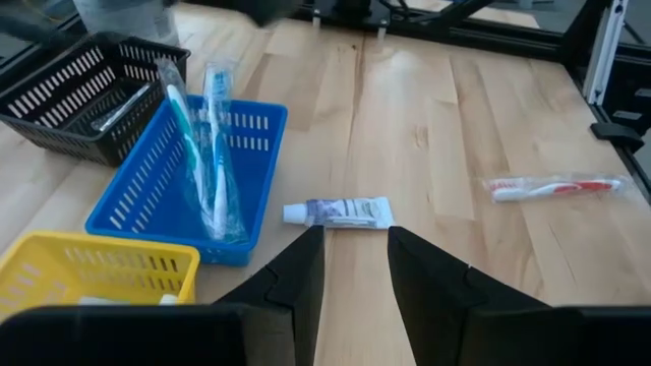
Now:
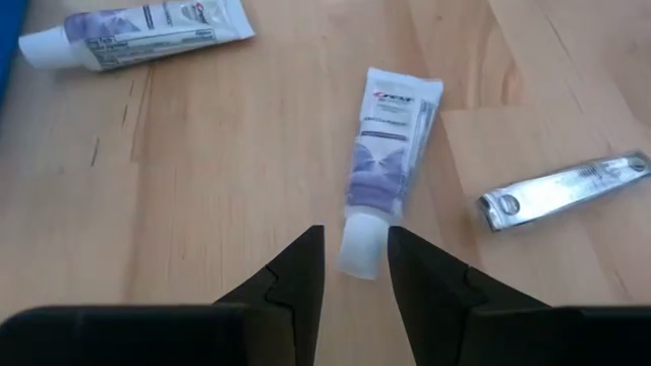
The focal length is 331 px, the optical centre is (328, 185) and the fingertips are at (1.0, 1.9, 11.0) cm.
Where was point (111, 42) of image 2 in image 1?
[326, 218]
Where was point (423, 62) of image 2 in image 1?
[490, 267]
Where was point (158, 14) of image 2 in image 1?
[351, 207]
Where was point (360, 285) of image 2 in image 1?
out of view
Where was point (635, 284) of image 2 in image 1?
out of view
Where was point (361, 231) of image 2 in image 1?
out of view
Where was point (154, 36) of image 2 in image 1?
[347, 219]
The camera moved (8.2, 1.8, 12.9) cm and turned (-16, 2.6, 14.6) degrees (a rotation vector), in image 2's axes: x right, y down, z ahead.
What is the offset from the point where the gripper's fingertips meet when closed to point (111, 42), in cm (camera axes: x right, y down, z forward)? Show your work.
Same point in image 1: (326, 218)
Lens distortion: small
Corrected for the turn = (326, 218) rotated by (16, -2.6, -14.6) degrees = (308, 127)
Disparity in x = 308 - 111 = 197 px
Pixels from centre = 308 - 328 = -20 px
Depth = (focal length × move right - pixels from centre × move ahead) / disparity = (331 × 8.2 - (-20) × 12.9) / 197 = (2714.2 - (-258)) / 197 = 2972.2 / 197 = 15.1 cm
Right of the camera ≈ -10.1 cm
Down from the camera ≈ -6.7 cm
From the fingertips = (right, down, depth) - fingertips = (-10.1, -6.7, 15.1) - (1.0, 1.9, 11.0) = (-11.1, -8.6, 4.1) cm
Between the fingers? no
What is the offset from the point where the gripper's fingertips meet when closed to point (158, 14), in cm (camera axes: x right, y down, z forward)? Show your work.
Same point in image 1: (351, 207)
Lens distortion: small
Corrected for the turn = (351, 207) rotated by (16, -2.6, -14.6) degrees = (329, 110)
Disparity in x = 329 - 158 = 171 px
Pixels from centre = 329 - 328 = 1 px
Depth = (focal length × move right - pixels from centre × move ahead) / disparity = (331 × 8.2 - 1 × 12.9) / 171 = (2714.2 - 12.9) / 171 = 2701.3 / 171 = 15.8 cm
Right of the camera ≈ -8.2 cm
Down from the camera ≈ -8.3 cm
From the fingertips = (right, down, depth) - fingertips = (-8.2, -8.3, 15.8) - (1.0, 1.9, 11.0) = (-9.2, -10.2, 4.8) cm
Between the fingers? no
